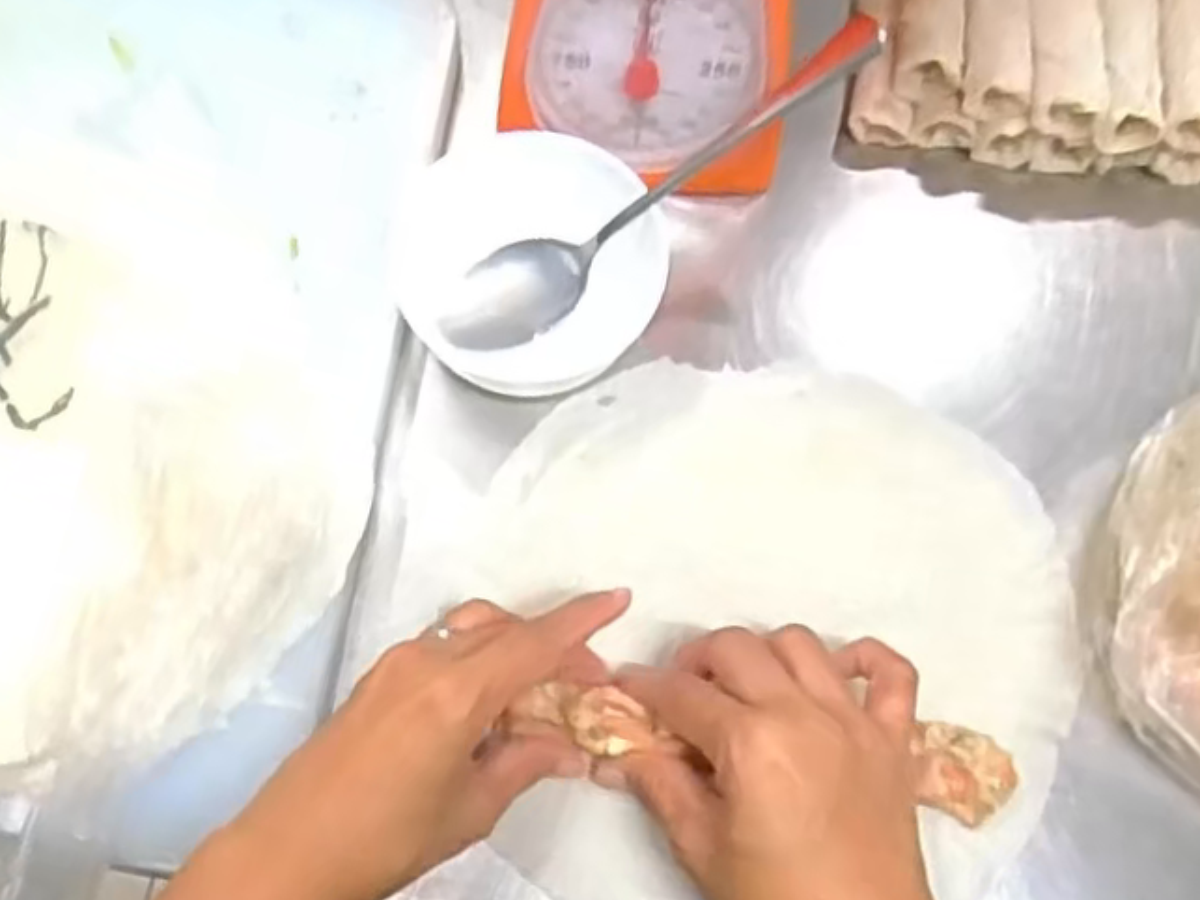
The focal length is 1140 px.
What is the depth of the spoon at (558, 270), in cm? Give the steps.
Edges: (440, 335), (885, 41)
Physical size across the view ≈ 20.6 cm
Size in pixels = √((885 - 440)² + (335 - 41)²) = 533 px
Depth = focal length · physical size / size in pixels = 1140 · 20.6 / 533 = 44.1 cm
